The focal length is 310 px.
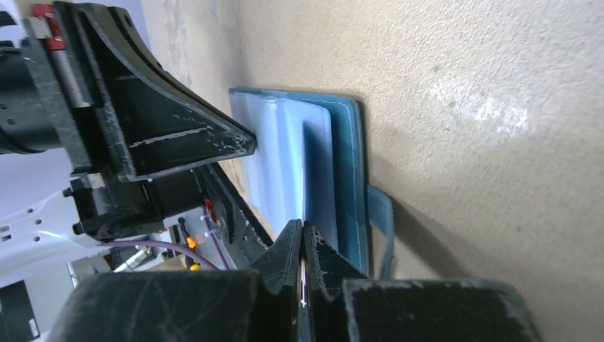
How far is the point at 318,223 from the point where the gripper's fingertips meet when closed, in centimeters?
3.0

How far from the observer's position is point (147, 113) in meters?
0.191

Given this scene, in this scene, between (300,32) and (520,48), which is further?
(300,32)

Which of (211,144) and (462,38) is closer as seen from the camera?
(462,38)

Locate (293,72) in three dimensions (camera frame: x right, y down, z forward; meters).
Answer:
(-0.008, -0.058, 0.174)

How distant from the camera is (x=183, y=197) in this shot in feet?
1.344

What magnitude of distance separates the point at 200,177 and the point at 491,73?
15.06 inches

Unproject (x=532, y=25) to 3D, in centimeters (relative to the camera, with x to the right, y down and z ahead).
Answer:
(5.5, -3.7, 7.5)

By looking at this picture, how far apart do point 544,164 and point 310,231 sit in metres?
0.078

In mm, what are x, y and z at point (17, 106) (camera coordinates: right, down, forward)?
(-155, -37, 163)

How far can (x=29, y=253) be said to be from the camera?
32.7 cm

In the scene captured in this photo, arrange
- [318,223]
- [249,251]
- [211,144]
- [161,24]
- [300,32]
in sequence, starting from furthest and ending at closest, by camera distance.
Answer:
[161,24] → [249,251] → [211,144] → [318,223] → [300,32]

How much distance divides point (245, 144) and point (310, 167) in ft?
0.220

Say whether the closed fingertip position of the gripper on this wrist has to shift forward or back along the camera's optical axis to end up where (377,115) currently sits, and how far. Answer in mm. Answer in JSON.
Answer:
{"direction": "back", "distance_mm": 19}

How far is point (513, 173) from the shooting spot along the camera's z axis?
0.090 metres

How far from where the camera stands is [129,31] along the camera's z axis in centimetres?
18.9

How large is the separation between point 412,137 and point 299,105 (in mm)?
67

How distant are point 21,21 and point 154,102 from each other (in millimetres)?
67

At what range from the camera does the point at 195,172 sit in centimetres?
41.4

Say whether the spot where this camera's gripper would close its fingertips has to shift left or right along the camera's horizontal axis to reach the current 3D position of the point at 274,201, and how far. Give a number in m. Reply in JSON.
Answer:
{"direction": "left", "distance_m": 0.022}

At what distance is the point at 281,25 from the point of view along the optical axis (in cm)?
16.9

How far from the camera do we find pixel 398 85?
0.115 metres

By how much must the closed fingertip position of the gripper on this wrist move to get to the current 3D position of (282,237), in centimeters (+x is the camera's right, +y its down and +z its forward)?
(-0.7, -0.3, -3.4)

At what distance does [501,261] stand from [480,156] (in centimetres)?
3.6

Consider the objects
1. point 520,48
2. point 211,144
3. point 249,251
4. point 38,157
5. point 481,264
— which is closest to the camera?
point 520,48

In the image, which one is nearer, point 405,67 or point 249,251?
point 405,67

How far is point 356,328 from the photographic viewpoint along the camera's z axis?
30 millimetres
